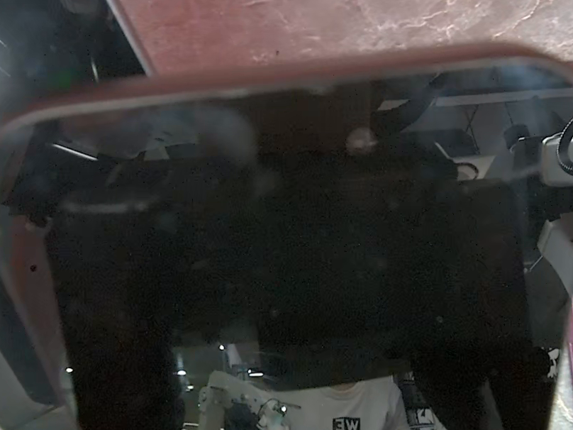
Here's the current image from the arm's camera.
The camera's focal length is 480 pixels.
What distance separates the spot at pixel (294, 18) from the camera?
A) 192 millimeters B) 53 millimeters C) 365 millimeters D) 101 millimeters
A

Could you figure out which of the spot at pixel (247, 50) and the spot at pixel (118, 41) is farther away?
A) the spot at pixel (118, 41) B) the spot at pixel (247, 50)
B

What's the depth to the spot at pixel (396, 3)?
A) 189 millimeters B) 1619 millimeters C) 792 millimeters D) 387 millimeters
A

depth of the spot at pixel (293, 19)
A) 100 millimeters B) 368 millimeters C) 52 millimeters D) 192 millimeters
D

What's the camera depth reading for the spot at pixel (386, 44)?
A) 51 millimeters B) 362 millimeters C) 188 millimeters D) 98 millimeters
C

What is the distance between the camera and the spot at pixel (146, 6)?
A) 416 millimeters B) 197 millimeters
B

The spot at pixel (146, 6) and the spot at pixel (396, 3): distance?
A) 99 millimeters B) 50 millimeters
A

